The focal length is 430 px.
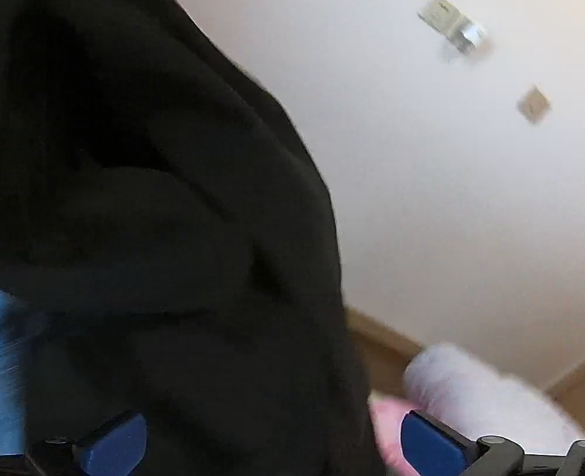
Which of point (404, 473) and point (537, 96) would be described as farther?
point (537, 96)

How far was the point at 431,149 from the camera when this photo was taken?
1243 millimetres

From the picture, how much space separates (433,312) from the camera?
62.15 inches

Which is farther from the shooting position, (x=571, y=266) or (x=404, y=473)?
(x=571, y=266)

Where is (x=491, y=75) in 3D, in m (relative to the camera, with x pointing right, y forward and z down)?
(0.556, 1.097, -0.471)

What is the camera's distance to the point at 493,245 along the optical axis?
4.601 ft

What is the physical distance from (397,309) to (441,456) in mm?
1545

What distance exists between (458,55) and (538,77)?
9.92 inches

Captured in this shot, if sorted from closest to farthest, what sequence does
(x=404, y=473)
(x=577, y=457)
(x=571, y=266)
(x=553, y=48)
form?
1. (x=577, y=457)
2. (x=404, y=473)
3. (x=553, y=48)
4. (x=571, y=266)

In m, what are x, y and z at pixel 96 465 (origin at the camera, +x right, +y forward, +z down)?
(-0.044, 0.083, 0.050)

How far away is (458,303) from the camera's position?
1547 mm

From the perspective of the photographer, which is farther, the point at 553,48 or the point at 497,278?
the point at 497,278

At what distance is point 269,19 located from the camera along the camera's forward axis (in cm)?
106.8

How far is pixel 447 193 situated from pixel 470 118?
254mm

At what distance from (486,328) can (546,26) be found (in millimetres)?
1135

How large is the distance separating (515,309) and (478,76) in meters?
0.908

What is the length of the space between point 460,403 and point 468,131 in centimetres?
91.2

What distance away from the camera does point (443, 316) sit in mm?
1589

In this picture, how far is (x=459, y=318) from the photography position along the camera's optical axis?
62.25 inches

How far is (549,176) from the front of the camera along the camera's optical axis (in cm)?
123.7

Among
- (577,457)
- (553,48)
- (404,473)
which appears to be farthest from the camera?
(553,48)

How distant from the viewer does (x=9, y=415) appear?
0.533ft

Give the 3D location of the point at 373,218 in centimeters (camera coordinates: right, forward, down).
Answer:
(25.5, 139.0, -6.5)
